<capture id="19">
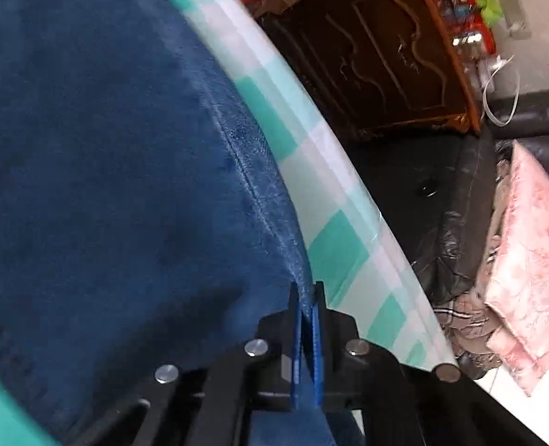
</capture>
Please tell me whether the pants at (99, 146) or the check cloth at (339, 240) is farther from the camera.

The check cloth

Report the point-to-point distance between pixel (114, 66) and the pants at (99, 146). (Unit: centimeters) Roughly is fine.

4 cm

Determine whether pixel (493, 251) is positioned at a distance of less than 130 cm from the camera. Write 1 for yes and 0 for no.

1

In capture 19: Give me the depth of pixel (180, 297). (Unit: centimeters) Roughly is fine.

13 cm

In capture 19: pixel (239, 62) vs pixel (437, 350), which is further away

Pixel (437, 350)

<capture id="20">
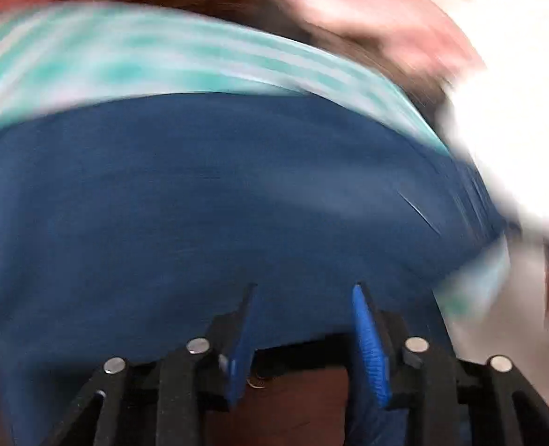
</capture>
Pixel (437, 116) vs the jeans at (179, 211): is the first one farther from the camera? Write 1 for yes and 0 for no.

1

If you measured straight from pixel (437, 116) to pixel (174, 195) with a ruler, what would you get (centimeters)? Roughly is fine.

121 cm

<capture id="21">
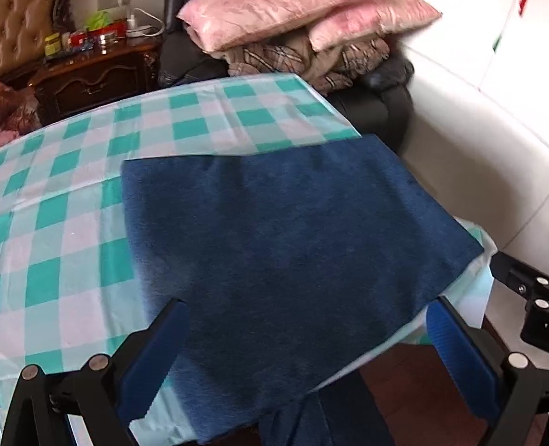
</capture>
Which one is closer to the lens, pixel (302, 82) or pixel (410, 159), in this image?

Pixel (302, 82)

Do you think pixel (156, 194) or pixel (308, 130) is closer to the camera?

Pixel (156, 194)

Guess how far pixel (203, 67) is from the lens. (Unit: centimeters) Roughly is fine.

67 cm

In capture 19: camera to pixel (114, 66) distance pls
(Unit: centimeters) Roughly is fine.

11 cm

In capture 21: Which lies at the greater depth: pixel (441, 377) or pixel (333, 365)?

Pixel (441, 377)

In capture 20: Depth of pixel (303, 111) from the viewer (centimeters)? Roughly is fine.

34 cm

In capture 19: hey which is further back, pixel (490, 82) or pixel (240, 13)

Pixel (490, 82)

